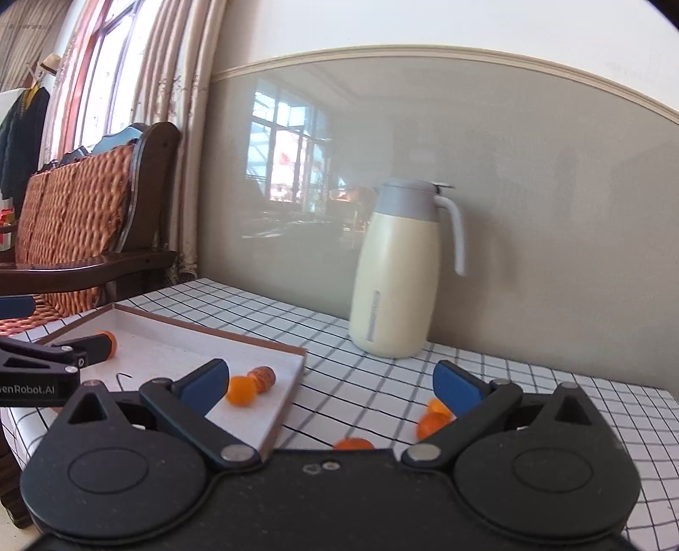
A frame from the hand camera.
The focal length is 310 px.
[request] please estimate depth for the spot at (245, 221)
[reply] The depth is 73.3cm.
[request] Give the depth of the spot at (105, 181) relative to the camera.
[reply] About 68.1cm from the camera.
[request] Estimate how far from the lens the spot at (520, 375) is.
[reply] Around 44.9cm.
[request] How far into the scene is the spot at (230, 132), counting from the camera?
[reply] Approximately 70.6cm.
